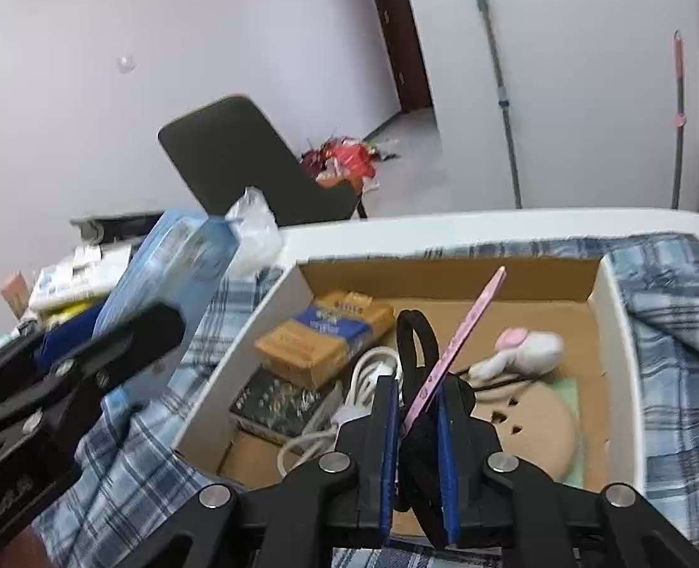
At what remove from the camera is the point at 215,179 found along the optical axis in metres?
0.974

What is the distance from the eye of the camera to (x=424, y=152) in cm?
283.5

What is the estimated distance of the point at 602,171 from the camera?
1065 mm

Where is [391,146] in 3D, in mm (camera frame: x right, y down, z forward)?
(327, -1153, 3115)

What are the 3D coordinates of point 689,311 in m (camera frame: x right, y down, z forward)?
(0.213, 0.018, 0.175)

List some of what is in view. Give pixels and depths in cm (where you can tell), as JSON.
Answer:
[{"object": "orange-and-blue carton", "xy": [324, 340], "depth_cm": 24.6}, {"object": "white cable", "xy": [362, 371]}, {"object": "dark booklet", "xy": [280, 403], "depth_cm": 23.0}, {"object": "white table", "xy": [475, 226], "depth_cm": 37.5}, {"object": "small pink-and-white plush", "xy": [523, 352], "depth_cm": 18.7}]

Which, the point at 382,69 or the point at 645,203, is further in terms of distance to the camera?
the point at 382,69

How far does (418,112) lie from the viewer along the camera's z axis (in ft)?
12.717

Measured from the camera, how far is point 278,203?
1024 mm

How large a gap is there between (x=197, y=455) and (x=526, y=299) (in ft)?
0.812

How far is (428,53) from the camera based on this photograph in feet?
3.673

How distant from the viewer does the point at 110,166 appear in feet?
4.762

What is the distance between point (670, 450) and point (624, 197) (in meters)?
1.274

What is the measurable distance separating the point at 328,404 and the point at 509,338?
4.42 inches

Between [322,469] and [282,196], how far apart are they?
39.25 inches

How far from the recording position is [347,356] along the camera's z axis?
0.242 meters

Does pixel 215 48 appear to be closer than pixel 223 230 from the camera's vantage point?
No

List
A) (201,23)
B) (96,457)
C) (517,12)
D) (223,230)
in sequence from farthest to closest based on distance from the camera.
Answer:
(201,23) > (517,12) > (96,457) > (223,230)
